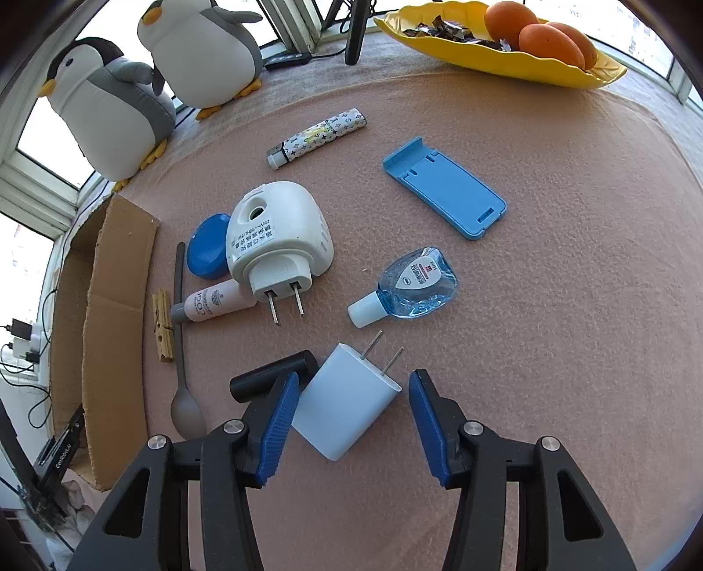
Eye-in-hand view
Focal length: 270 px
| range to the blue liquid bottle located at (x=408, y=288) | 126 millimetres. |
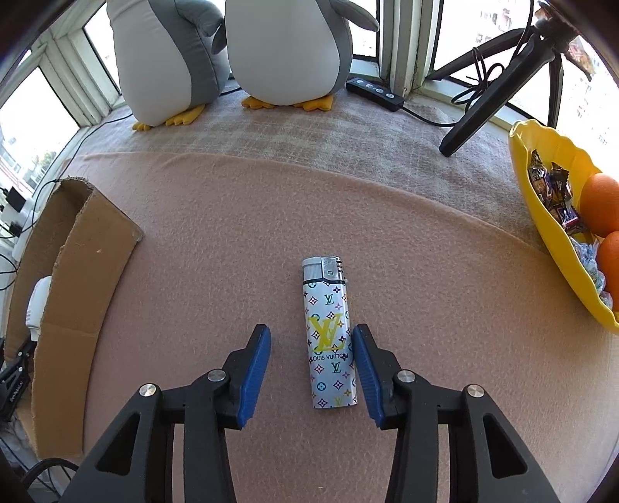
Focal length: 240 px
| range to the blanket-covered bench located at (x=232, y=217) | 162 millimetres. |
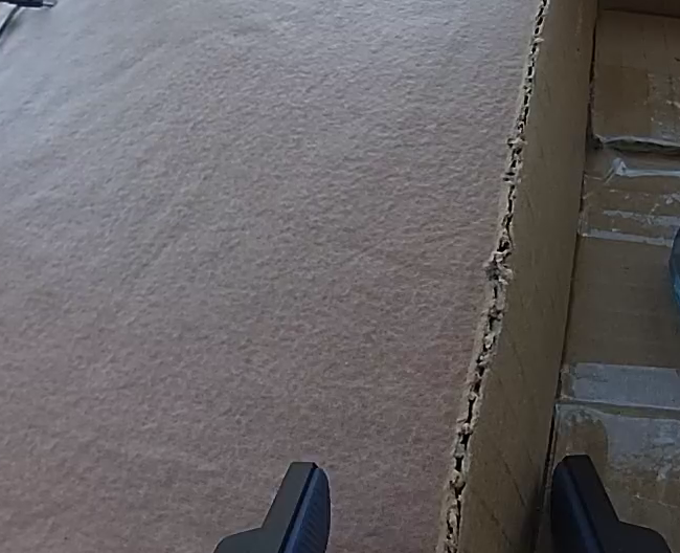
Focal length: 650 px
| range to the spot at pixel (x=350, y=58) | 228 millimetres. |
